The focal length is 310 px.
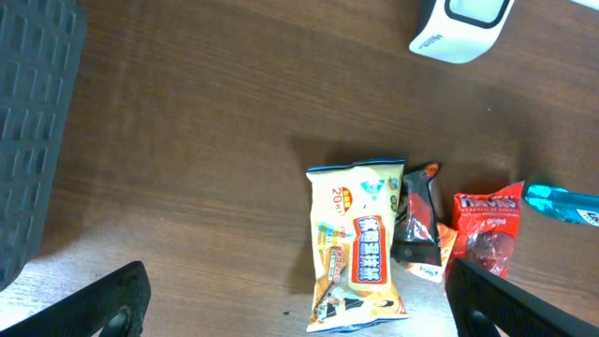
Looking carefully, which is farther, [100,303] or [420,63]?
[420,63]

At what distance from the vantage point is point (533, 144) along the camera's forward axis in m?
0.44

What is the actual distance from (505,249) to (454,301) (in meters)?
0.40

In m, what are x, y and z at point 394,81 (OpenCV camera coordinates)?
(0.126, -0.118, 0.407)

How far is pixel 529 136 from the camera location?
0.44 meters

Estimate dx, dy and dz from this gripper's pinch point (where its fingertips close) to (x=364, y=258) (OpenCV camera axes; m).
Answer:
(0.079, 0.076, 0.277)

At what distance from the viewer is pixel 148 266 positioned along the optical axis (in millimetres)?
382

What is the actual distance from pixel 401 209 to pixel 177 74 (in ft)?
1.06

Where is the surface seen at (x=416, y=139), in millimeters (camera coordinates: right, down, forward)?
(160, -42, 418)

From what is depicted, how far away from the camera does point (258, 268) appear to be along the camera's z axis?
40.2 centimetres

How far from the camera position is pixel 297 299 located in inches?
16.24

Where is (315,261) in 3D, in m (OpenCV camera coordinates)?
(0.019, 0.118, 0.391)

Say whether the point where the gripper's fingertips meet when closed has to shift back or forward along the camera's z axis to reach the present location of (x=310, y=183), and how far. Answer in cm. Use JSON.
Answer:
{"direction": "forward", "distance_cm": 30.7}

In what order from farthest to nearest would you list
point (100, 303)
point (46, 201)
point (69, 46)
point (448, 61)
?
point (448, 61)
point (46, 201)
point (69, 46)
point (100, 303)

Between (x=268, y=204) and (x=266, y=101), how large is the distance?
13.2cm

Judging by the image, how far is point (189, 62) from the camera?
371mm

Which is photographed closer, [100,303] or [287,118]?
[100,303]

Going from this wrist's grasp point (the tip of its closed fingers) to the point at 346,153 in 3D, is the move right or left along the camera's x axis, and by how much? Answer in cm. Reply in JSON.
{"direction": "right", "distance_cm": 6.2}

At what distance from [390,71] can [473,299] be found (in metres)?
0.37

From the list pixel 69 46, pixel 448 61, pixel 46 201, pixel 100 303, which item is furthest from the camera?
pixel 448 61

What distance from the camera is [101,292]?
7.3 centimetres

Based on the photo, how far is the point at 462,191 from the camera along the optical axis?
1.422ft

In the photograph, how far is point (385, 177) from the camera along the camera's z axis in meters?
0.38

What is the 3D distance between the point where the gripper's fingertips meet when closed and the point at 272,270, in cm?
32.7

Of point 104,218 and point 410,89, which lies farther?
point 410,89

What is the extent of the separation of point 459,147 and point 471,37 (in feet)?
0.48

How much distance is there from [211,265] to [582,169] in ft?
1.85
